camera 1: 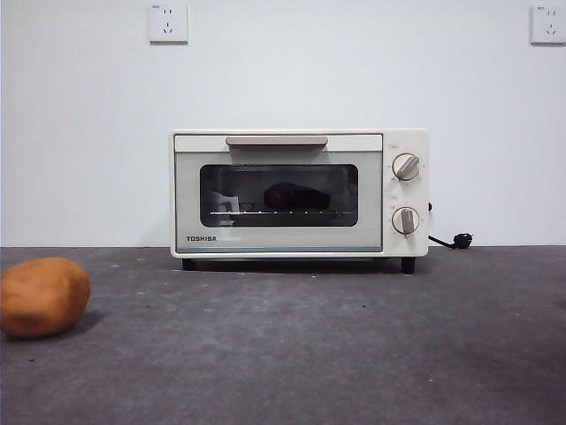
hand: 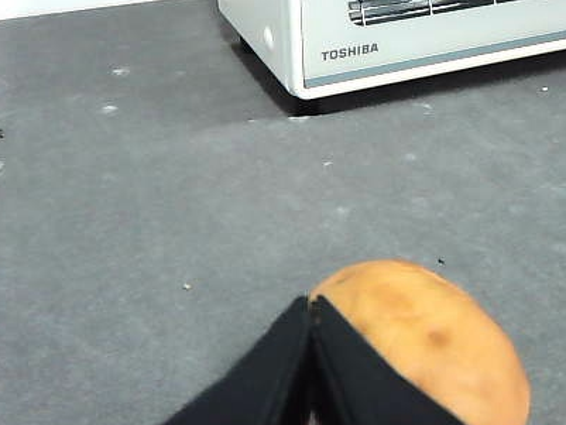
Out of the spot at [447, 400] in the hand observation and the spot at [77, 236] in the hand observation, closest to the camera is the spot at [447, 400] in the hand observation.
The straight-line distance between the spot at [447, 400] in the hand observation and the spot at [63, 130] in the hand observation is 36.8 cm.
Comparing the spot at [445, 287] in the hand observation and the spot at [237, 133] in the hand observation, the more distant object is the spot at [237, 133] in the hand observation.
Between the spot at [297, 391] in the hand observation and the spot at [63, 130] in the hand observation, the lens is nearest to the spot at [297, 391] in the hand observation.
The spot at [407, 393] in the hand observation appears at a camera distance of 9.0 cm.
